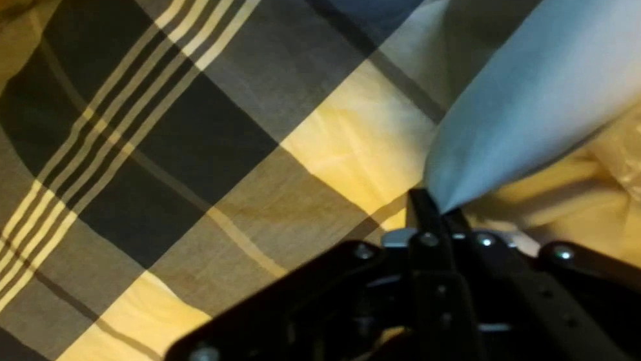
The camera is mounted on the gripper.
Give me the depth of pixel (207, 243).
approximately 33.5 cm
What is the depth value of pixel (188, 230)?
approximately 33.3 cm
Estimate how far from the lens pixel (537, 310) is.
approximately 9.0 cm
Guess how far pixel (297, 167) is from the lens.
approximately 29.2 cm
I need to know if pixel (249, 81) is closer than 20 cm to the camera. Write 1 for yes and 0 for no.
0
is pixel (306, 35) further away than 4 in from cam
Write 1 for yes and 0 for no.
1
